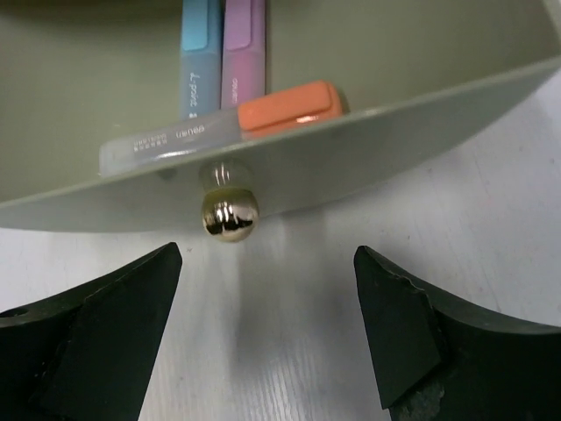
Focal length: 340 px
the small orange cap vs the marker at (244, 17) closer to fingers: The small orange cap
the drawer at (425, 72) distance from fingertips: 99 millimetres
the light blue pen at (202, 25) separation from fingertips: 133 millimetres
